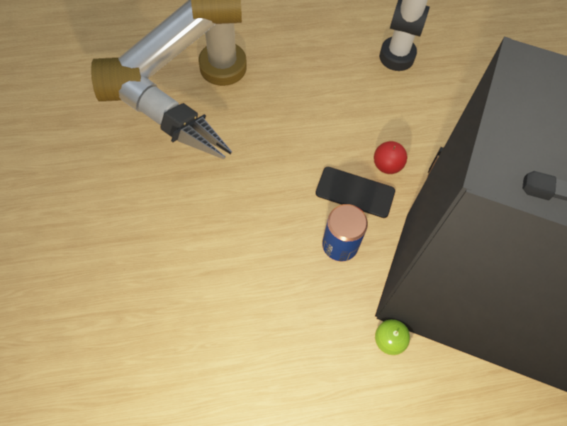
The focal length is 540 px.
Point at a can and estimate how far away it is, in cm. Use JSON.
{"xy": [344, 232], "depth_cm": 96.9}
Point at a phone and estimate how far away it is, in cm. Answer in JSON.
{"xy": [356, 192], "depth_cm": 112.3}
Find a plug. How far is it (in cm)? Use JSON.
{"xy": [544, 186], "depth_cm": 55.3}
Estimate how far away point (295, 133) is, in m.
1.19
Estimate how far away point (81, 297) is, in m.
1.01
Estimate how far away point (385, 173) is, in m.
1.14
